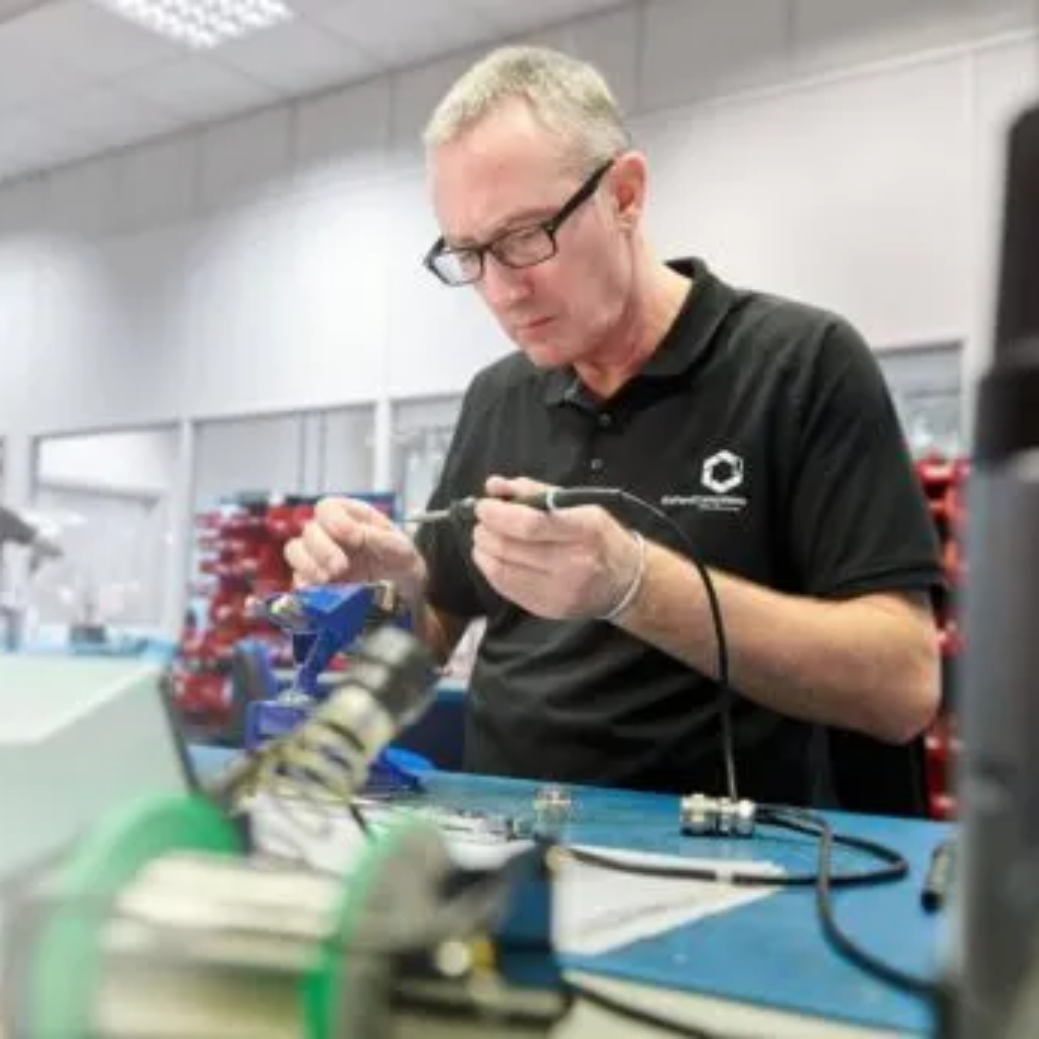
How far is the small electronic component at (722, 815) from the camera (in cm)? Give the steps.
Edge pixels: (678, 814), (756, 816)
Actual span ≈ 5.2 cm
Apparent span = √((756 − 678)² + (816 − 814)²) = 78 px
Focal length ≈ 1290 px
Depth = focal length × actual span ÷ apparent span = 1290 × 5.2 ÷ 78 = 86.0 cm
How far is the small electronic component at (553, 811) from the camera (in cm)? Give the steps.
Edge pixels: (556, 783), (556, 839)
Actual span ≈ 4.2 cm
Apparent span = 839 − 783 = 56 px
Depth = focal length × actual span ÷ apparent span = 1290 × 4.2 ÷ 56 = 96.8 cm
